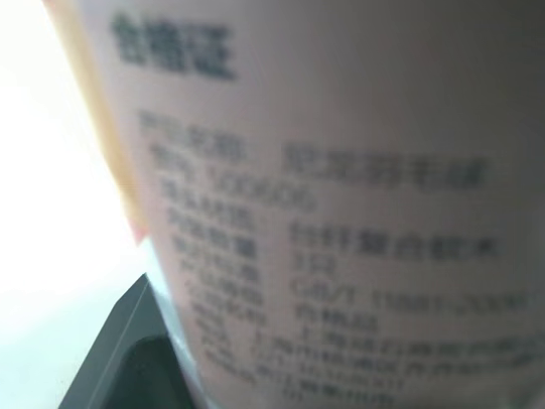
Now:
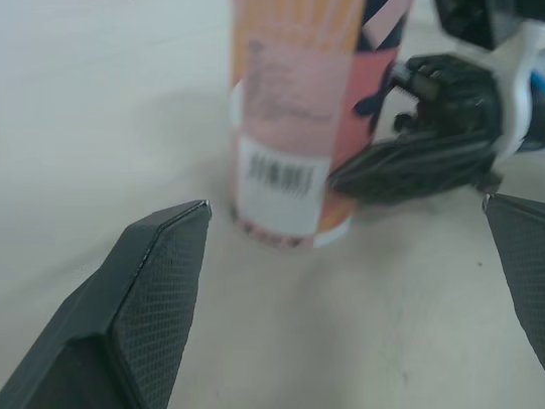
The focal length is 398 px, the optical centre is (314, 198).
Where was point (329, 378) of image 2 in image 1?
out of view
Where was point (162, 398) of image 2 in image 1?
on the gripper
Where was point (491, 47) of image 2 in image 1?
out of view
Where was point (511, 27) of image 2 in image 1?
out of view
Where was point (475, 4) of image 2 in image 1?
out of view
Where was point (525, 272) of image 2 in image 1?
on the gripper
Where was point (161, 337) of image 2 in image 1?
on the gripper
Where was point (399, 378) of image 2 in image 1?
out of view
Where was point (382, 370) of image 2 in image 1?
out of view
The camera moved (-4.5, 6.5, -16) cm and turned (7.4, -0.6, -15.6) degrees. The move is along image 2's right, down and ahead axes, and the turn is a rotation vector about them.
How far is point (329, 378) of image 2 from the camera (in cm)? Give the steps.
Same point in image 1: out of view, so can't triangulate
Depth ≈ 13.2 cm
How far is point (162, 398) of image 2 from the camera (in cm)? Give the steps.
Same point in image 1: it moves with the camera, so can't triangulate
Depth ≈ 7.0 cm
